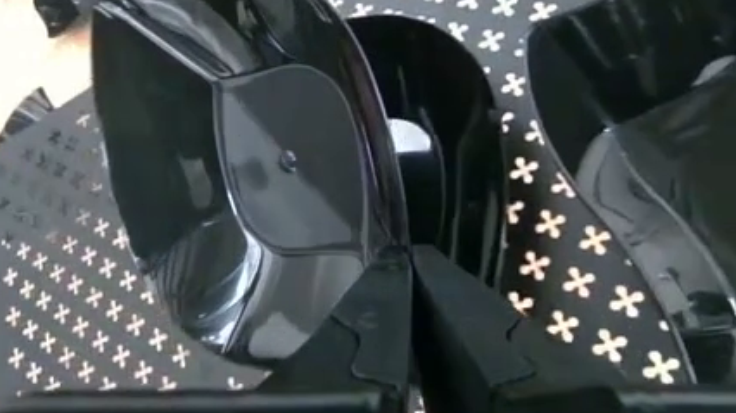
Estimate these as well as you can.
(1) What's the distance from my viewpoint to the point at (539,14) (m)? Just the number.
Solution: 0.155
(2) What distance is the point at (287,280) from the camera at (m)? Just the number.
Solution: 0.127
(3) Tell me the distance from the viewpoint to the black plate at (251,187). Use m. Just the number.
Solution: 0.131
(4) Distance of the point at (375,187) from the lens (m)? Just the number.
Solution: 0.110
(5) How far is the point at (322,130) from me, looking through this camera (m)? Just the number.
Solution: 0.117
(6) What is the Euclidean distance between the point at (275,166) and the black plate at (251,187) (m)? Just the number.
Solution: 0.009
(7) What is the distance between the camera and the point at (275,166) (m)? Just the number.
Solution: 0.126
